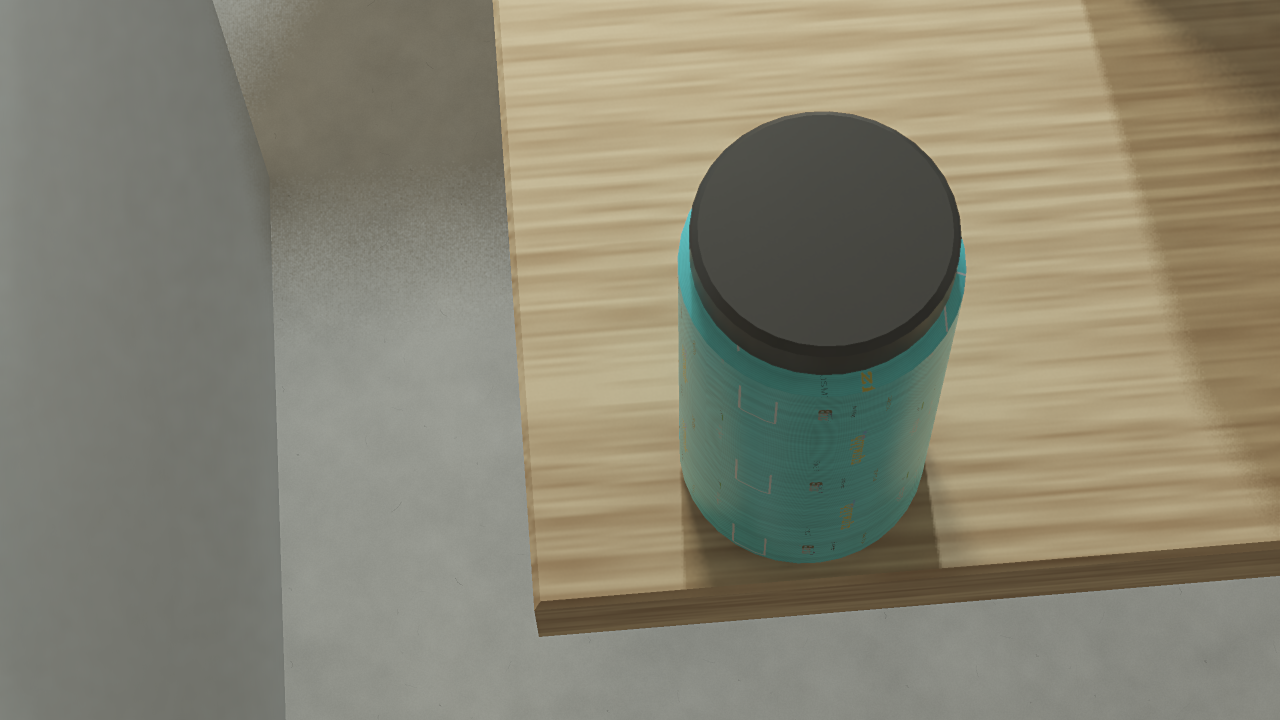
From the viewpoint of this shot, is the point at [311, 293] under 30 in away? True or false?
Answer:
False.
Between the point at [428, 715] and the jar at [814, 332], what's the distance? Tell me briefly.
Answer:
My estimate is 37.7 in.
Between the point at [835, 491] and the point at [428, 715], which is nearer the lens? Tell me briefly.
Answer:
The point at [835, 491] is closer.
how far away is the jar at [814, 332] from the camera in this shot
Tell me briefly.
Answer:
Roughly 24.9 in.
Is the point at [723, 395] more remote from the camera than the point at [891, 541]? True or false?
Answer:
False.
depth from camera for the point at [827, 507]
Tell me briefly.
Answer:
28.4 in, roughly.
Can you measure the point at [311, 293] to the point at [827, 507]? Tell me briefly.
Answer:
38.2 in or so.
